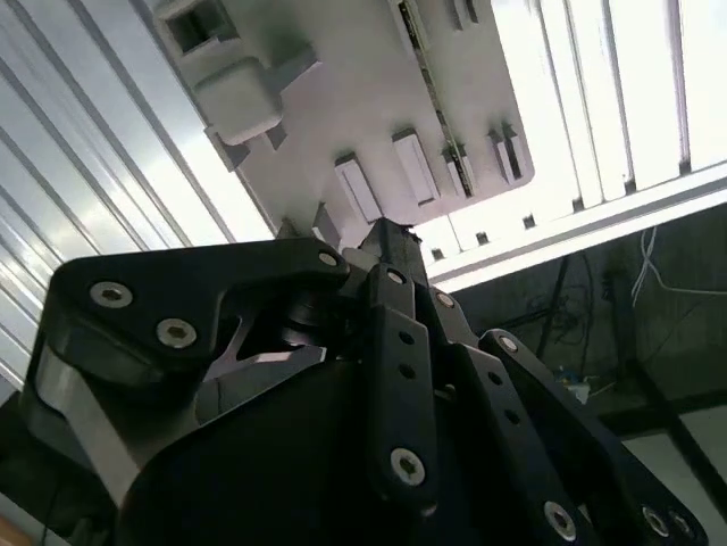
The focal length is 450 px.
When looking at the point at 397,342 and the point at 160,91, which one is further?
the point at 160,91

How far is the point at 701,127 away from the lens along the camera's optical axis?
12.76 inches

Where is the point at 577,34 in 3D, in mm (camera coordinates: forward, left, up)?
(297, -144, 157)

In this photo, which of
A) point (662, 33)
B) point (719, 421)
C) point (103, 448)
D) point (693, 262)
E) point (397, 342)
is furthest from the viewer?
point (719, 421)

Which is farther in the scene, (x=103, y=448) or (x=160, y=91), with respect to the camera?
(x=160, y=91)

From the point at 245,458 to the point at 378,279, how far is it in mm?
61

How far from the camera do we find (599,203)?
0.360 meters

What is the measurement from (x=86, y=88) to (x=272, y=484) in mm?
368

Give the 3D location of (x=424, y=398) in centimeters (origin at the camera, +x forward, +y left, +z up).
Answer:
(7.8, -1.1, -2.2)

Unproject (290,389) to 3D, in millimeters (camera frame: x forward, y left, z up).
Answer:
(77, 12, -20)

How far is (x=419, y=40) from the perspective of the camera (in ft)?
0.904

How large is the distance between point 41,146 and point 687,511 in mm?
440

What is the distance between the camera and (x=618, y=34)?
0.296 m

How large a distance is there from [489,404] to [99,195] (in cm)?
39.0

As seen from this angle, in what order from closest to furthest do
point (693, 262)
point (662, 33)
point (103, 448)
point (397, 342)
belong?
point (103, 448)
point (397, 342)
point (662, 33)
point (693, 262)

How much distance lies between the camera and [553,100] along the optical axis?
1.051 ft

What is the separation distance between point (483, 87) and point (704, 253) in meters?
1.359

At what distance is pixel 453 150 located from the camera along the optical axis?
0.319 meters

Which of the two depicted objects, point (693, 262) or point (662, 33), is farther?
point (693, 262)

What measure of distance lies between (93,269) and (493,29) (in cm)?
29.7

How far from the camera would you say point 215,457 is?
0.060m

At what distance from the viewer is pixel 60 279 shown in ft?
0.229

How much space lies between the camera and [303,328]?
109 mm
